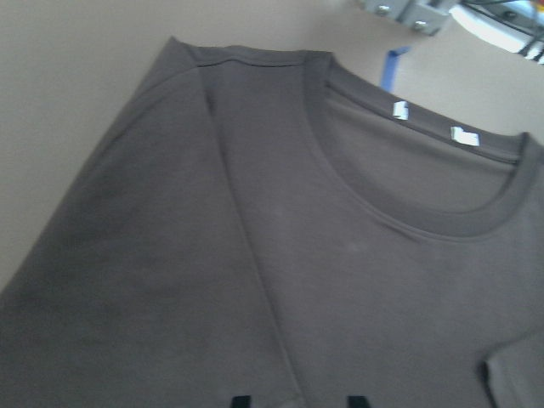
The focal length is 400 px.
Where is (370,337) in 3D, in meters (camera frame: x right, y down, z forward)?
(0.059, 0.080, 0.240)

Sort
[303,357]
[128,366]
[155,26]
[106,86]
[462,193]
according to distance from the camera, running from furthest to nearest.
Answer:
[462,193] → [155,26] → [106,86] → [303,357] → [128,366]

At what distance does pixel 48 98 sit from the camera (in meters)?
0.237

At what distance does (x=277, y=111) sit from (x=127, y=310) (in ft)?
0.531

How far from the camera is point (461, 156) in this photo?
31.3cm

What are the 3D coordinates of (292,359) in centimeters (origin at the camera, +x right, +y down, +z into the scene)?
(1.1, 8.6, 22.2)

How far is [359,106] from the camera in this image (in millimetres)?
301

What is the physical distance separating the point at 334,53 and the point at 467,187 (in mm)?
147

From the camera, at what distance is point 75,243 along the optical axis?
213mm

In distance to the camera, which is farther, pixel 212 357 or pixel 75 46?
pixel 75 46

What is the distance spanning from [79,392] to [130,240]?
0.078 metres

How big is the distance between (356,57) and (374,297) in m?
0.189

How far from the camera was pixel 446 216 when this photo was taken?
0.946ft

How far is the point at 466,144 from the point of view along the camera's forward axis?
1.045 ft

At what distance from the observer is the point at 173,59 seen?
10.62 inches

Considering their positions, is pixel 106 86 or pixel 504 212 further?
pixel 504 212

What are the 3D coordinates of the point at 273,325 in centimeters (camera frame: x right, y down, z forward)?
(0.0, 6.8, 22.6)

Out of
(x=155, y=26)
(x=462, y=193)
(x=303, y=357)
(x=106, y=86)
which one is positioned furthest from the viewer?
(x=462, y=193)

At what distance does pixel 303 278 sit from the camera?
0.242 m

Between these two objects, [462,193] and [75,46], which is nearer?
[75,46]

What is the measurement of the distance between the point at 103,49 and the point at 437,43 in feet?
0.904

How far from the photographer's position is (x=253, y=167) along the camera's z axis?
0.849ft

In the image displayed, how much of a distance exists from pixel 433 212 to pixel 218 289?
16.6cm
